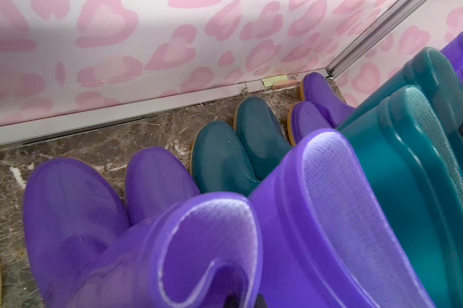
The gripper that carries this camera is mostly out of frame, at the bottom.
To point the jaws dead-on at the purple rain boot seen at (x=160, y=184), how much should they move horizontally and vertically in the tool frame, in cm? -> left: 9.5, down: 7.0
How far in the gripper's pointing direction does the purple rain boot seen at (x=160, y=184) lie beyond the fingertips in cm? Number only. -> 19.3
